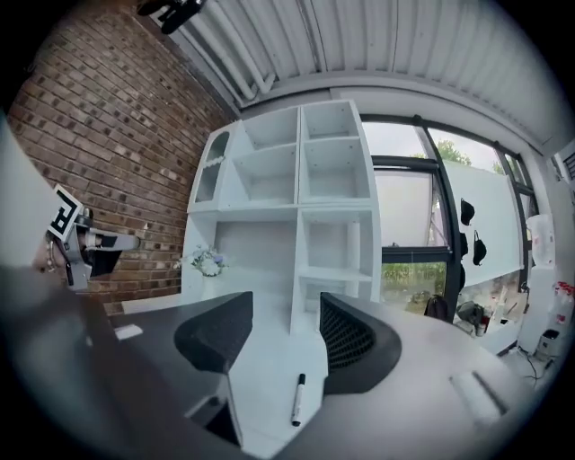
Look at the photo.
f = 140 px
(1) What is the depth separation between the spot at (373, 213) and the spot at (211, 182), the farther of the two?
[A] 27.8 cm [B] 12.9 cm
Solution: A
(2) quick q: the spot at (372, 265) farther from cam than the spot at (190, 195)?
[A] No [B] Yes
Solution: A
(3) Is the spot at (295, 119) less than 30 cm from the camera?
[A] No [B] Yes
Solution: A
